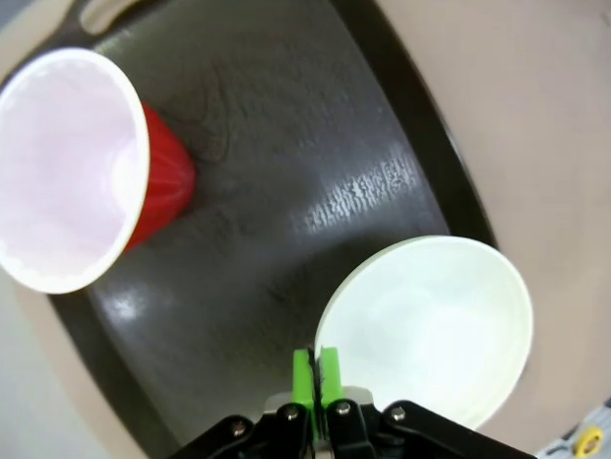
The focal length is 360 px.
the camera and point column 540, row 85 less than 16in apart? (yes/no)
yes
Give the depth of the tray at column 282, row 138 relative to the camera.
8.5in
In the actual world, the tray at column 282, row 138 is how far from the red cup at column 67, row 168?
5.2in
